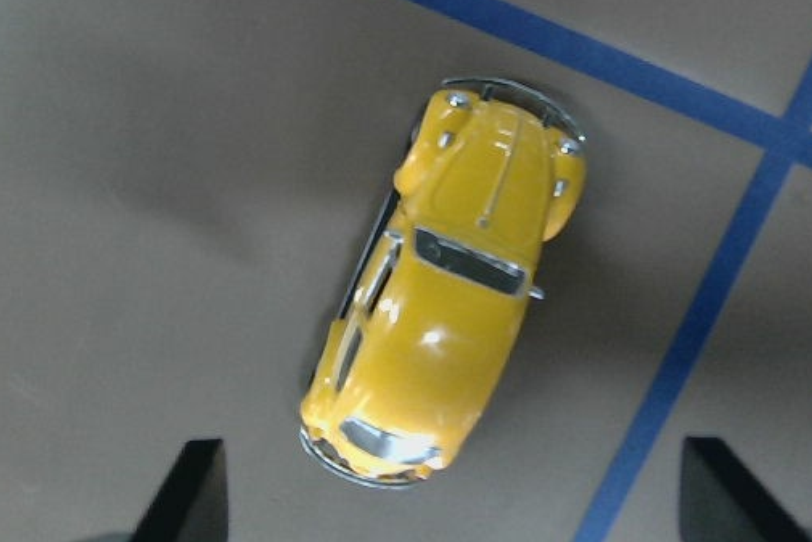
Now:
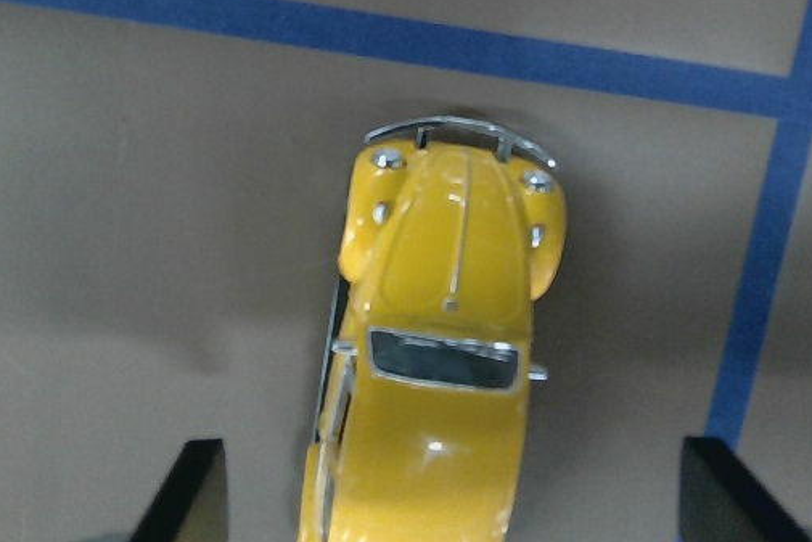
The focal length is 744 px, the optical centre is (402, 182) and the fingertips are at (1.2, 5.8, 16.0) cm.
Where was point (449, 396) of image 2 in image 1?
[468, 288]
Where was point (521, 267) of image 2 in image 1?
[542, 210]
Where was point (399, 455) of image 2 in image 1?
[418, 327]
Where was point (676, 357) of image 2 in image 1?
[638, 322]
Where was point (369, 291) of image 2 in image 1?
[420, 200]
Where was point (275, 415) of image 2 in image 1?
[311, 293]
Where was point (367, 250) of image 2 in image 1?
[424, 169]
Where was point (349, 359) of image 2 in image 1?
[395, 245]
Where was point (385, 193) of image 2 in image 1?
[450, 127]
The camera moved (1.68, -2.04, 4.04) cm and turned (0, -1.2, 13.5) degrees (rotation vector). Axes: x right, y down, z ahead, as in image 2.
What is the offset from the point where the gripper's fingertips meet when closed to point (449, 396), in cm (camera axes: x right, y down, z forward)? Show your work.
In image 1: (468, 288)
Lens distortion: small
Corrected for the turn = (468, 288) rotated by (0, 1.2, -13.5) degrees = (507, 268)
Disparity in y = 268 - 396 = -128 px
Pixels from centre = 268 - 182 = 86 px
Depth = (focal length * move down - pixels from centre * move ahead) / disparity = (744 * (-2.04) - 86 * 4.04) / (-128) = (-1517.76 - 347.44) / (-128) = -1865.2 / (-128) = 14.6 cm
Right of the camera = (x - centre x) * depth / focal length = (449 - 402) * 14.6 / 744 = 0.9 cm
Down from the camera = (y - centre y) * depth / focal length = (396 - 182) * 14.6 / 744 = 4.2 cm
Offset = (right, down, depth) - fingertips = (0.9, 4.2, 14.6) - (1.2, 5.8, 16.0) = (-0.3, -1.6, -1.4) cm
If I closed now, would that point be between the fingertips? maybe
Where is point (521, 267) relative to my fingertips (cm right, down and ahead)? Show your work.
In image 1: (542, 210)
Lens distortion: small
Corrected for the turn = (542, 210) rotated by (0, 1.2, -13.5) degrees = (561, 175)
Disparity in y = 175 - 267 = -92 px
Pixels from centre = 175 - 182 = -7 px
Depth = (focal length * move down - pixels from centre * move ahead) / disparity = (744 * (-2.04) - (-7) * 4.04) / (-92) = (-1517.76 - (-28.28)) / (-92) = -1489.48 / (-92) = 16.2 cm
Right of the camera = (x - centre x) * depth / focal length = (521 - 402) * 16.2 / 744 = 2.6 cm
Down from the camera = (y - centre y) * depth / focal length = (267 - 182) * 16.2 / 744 = 1.9 cm
Offset = (right, down, depth) - fingertips = (2.6, 1.9, 16.2) - (1.2, 5.8, 16.0) = (1.4, -3.9, 0.2) cm
If I closed now, would that point be between the fingertips? no
